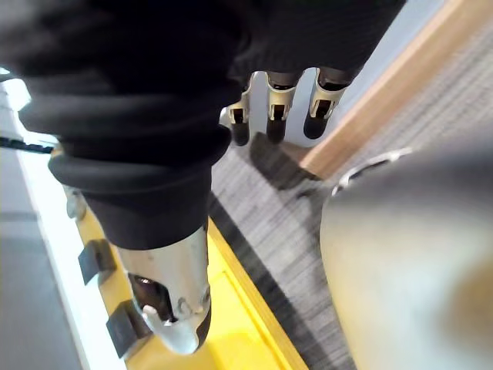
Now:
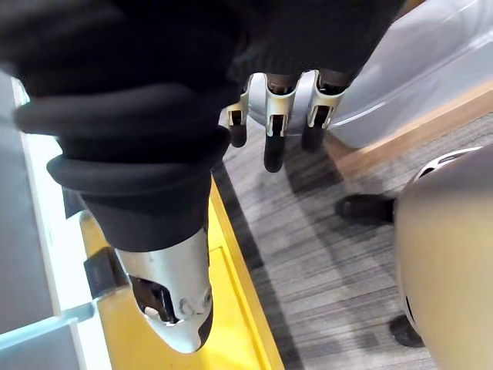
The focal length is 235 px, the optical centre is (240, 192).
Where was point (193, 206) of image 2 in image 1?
on the gripper
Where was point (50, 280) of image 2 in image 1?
[81, 356]
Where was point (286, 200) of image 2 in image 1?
[283, 215]
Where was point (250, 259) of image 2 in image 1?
[266, 283]
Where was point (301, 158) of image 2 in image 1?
[285, 173]
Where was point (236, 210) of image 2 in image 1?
[241, 238]
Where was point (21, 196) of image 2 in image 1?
[46, 278]
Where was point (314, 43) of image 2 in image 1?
on the gripper
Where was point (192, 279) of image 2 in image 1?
on the gripper
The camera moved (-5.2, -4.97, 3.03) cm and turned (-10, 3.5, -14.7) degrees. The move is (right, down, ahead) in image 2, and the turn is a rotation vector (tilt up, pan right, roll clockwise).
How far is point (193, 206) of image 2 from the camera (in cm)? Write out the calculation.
Match in image 1: it moves with the camera, so can't triangulate
Estimated depth ≈ 5.9 cm
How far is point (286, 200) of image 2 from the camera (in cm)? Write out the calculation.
Match in image 1: (283, 215)
Lens distortion: small
Corrected for the turn = (283, 215) rotated by (10, -3.5, 14.7) degrees = (266, 182)
Disparity in x = 266 - 286 = -20 px
Pixels from centre = 266 - 240 = 26 px
Depth = (focal length · move right - pixels from centre · move ahead) / disparity = (235 · (-5.2) - 26 · 3.03) / (-20) = (-1222 - 78.78) / (-20) = -1300.78 / (-20) = 65.0 cm
